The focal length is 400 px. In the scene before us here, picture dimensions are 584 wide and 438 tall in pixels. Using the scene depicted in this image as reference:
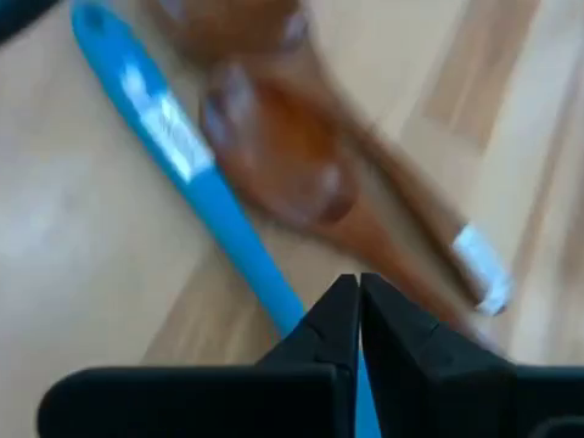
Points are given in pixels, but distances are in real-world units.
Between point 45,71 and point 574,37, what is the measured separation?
27.4 cm

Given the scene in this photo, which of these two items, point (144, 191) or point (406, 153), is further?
point (406, 153)

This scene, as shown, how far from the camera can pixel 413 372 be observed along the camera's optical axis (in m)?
0.061

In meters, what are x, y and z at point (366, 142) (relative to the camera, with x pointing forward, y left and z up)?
(0.153, -0.030, 0.030)

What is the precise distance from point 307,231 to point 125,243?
6.1 cm

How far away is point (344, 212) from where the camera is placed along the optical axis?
14.6 cm

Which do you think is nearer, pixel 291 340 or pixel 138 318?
pixel 291 340

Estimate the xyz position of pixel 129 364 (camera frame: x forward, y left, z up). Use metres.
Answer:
(0.126, 0.050, -0.045)

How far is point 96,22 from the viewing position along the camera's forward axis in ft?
0.435

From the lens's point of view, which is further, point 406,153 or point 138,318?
point 406,153

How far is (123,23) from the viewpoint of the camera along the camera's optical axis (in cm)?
13.6

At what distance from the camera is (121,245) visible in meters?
0.131

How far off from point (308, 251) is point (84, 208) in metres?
0.076

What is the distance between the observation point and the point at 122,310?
5.03 inches

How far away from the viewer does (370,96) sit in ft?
0.560

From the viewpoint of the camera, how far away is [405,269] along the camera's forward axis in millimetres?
155
